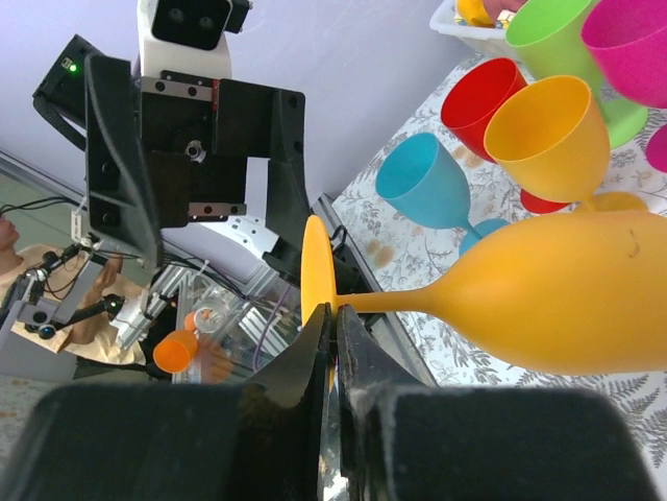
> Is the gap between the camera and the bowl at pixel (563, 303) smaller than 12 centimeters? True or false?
False
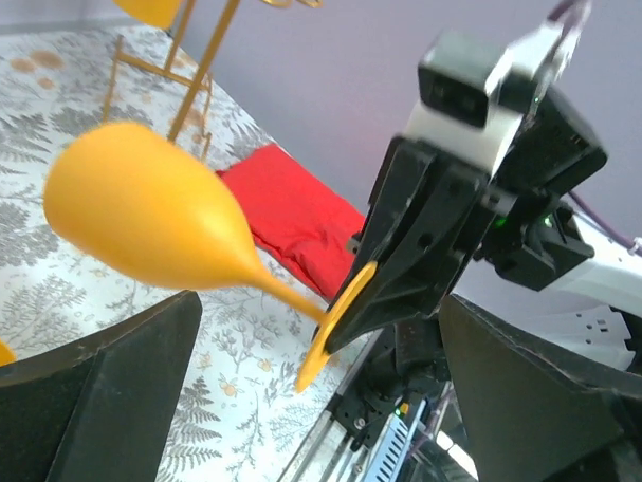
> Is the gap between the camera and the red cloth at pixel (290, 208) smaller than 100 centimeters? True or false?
True
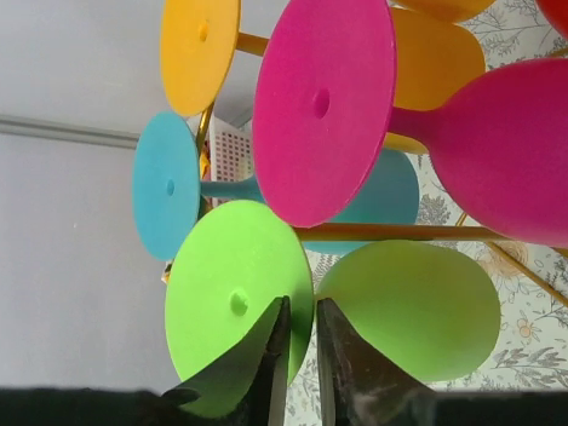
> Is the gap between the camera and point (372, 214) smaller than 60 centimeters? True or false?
True
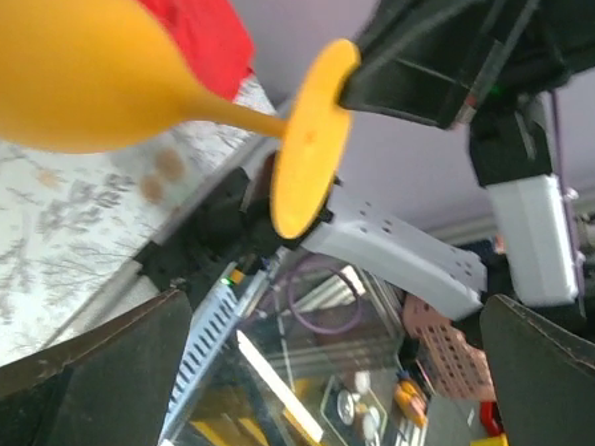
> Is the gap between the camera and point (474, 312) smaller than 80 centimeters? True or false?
True
